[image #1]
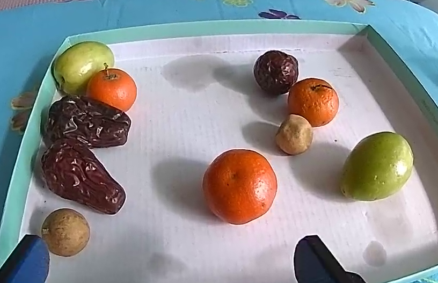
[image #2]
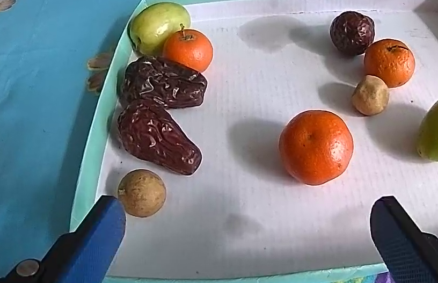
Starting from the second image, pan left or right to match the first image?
right
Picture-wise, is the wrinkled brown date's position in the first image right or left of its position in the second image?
left
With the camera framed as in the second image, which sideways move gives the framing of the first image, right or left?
right
